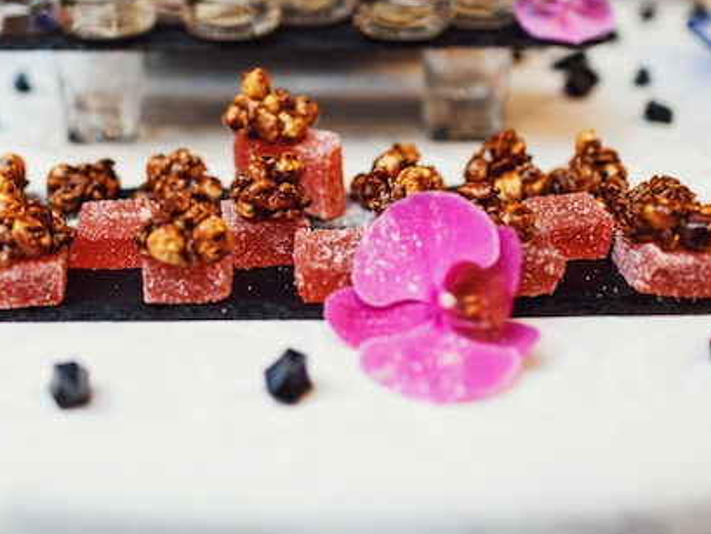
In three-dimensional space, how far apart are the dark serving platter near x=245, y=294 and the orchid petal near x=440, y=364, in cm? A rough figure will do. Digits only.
9
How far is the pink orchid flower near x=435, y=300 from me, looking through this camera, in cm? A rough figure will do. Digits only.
56
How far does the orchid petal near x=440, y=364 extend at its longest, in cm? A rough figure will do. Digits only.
5
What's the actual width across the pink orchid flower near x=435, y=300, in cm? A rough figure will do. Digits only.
7
